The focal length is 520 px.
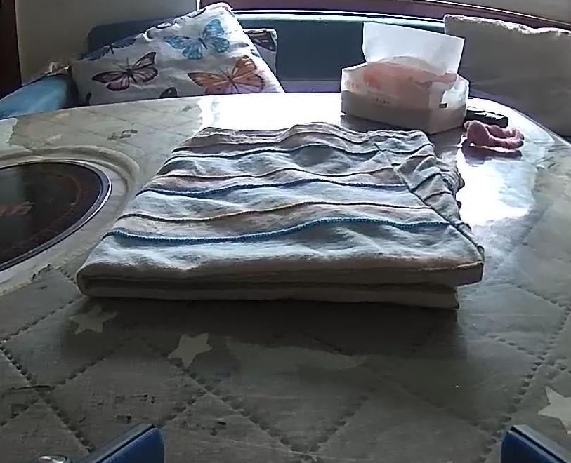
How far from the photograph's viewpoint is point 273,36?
185.1 cm

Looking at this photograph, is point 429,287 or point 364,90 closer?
point 429,287

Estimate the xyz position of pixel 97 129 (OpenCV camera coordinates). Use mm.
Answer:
(-218, -122, 569)

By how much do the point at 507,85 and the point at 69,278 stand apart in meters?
1.964

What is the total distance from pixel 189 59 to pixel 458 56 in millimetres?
1278

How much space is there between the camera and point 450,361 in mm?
216

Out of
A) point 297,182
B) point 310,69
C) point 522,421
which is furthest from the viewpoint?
point 310,69

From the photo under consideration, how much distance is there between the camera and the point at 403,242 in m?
0.255

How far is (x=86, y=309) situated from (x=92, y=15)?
6.714 ft

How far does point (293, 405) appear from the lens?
7.70 inches

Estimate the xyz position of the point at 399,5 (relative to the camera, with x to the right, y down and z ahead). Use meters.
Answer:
(0.511, -1.084, 2.256)

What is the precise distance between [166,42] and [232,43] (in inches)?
8.86

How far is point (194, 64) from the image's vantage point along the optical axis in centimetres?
163.4

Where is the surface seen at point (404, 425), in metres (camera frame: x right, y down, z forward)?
(0.045, 0.074, 0.185)

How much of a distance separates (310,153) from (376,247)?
14.8cm

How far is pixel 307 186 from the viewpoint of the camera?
0.325m

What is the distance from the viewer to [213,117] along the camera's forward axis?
58.8 centimetres

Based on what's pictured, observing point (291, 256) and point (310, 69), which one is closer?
point (291, 256)

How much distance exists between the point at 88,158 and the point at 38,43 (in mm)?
1852

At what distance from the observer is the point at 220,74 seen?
163.8cm

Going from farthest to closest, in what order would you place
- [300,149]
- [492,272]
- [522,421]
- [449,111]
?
1. [449,111]
2. [300,149]
3. [492,272]
4. [522,421]

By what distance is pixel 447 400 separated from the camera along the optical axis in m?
0.195

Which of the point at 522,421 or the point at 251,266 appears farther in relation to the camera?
the point at 251,266
